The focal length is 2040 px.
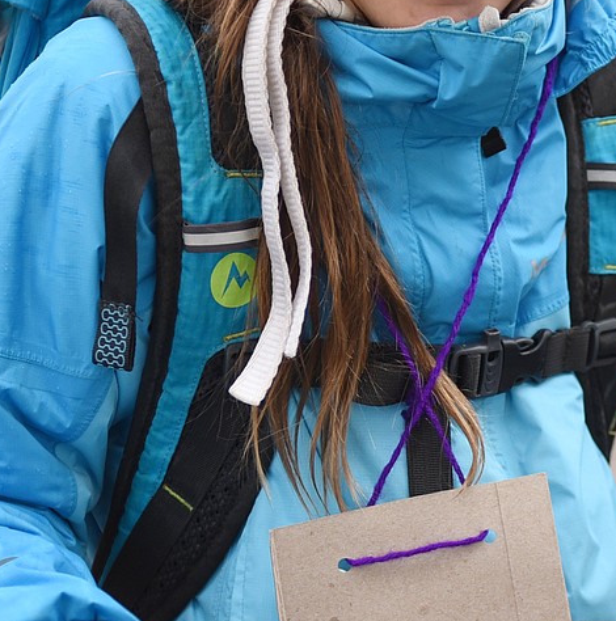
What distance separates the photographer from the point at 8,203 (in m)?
1.87

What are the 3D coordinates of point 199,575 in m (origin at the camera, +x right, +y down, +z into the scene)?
(-0.10, 0.25, 1.95)

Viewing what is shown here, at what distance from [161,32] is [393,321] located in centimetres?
36

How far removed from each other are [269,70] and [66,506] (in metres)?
0.44

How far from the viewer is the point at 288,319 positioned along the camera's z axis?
189 centimetres

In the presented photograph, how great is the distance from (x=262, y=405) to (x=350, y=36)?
366mm

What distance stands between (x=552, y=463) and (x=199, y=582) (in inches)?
14.5

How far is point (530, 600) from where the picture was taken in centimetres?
200

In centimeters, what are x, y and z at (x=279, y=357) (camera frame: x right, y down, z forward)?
(-3, 4, 188)

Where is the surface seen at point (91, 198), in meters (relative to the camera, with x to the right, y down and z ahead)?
(-0.20, -0.10, 1.88)

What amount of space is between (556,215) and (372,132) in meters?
0.22

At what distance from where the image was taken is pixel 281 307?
1.89m

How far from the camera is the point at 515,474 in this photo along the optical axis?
202 cm

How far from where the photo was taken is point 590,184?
213cm

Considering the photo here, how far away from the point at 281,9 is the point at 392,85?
128mm

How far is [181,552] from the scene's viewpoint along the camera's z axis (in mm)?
1952

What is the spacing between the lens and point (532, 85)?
6.77 feet

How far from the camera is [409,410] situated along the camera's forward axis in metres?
2.00
